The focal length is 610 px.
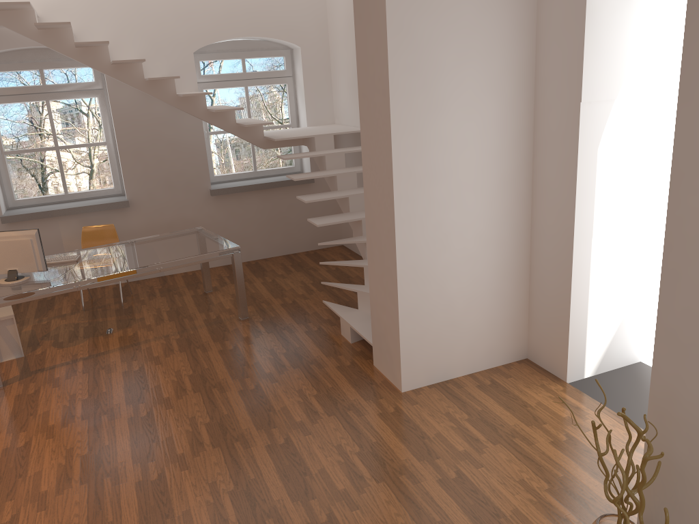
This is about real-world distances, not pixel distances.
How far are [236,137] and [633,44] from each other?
6.69m

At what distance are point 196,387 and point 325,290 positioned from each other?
88.1 inches

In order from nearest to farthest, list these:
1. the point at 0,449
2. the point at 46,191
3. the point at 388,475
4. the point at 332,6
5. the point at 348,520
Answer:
the point at 348,520 → the point at 388,475 → the point at 0,449 → the point at 332,6 → the point at 46,191

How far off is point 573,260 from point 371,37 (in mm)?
2025

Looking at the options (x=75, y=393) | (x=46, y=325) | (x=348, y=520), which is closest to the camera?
(x=348, y=520)

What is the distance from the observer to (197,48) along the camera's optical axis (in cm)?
699

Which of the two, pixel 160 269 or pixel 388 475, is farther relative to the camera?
pixel 160 269

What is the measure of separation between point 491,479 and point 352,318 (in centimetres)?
220

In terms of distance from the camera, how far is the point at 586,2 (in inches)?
144

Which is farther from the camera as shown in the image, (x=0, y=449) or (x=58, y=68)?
(x=58, y=68)

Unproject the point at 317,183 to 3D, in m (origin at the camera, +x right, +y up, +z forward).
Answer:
(-0.43, 1.04, 7.97)

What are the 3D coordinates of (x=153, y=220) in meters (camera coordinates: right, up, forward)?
(-2.36, 0.50, 7.29)

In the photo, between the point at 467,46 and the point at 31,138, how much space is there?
687cm

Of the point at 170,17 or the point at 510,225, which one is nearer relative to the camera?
the point at 510,225

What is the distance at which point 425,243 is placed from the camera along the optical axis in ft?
13.8

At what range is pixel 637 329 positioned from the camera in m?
4.58

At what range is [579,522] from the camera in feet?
10.1

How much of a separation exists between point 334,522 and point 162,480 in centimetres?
113

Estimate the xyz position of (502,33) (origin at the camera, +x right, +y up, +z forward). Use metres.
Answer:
(1.01, 1.51, 4.00)

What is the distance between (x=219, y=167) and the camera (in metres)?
9.51

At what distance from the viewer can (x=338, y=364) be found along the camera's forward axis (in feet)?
16.2

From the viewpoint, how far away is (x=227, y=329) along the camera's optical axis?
576 centimetres

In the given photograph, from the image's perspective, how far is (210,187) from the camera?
7.45 m
